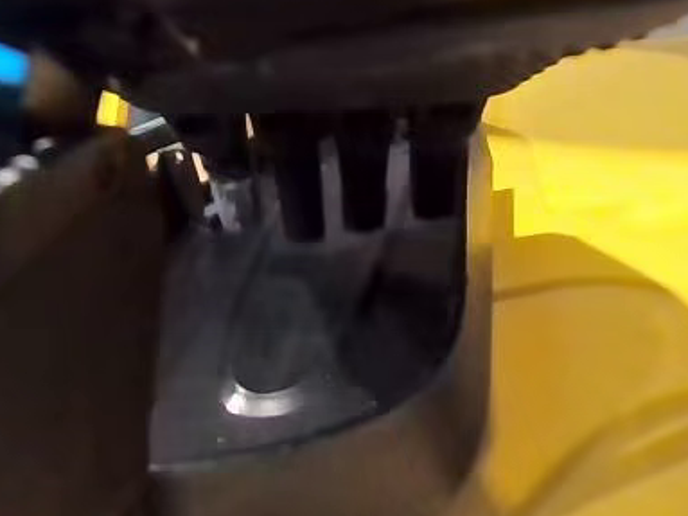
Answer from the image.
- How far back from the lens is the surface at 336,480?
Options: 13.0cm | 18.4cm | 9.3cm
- 9.3cm
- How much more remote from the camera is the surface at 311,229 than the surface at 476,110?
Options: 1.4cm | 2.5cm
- 2.5cm
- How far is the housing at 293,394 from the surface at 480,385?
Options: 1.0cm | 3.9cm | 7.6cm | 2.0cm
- 3.9cm
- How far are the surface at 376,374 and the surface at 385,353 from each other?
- 0.6cm
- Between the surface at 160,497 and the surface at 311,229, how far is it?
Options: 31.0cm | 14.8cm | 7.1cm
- 7.1cm
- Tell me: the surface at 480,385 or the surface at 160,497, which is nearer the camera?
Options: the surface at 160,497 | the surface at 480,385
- the surface at 160,497
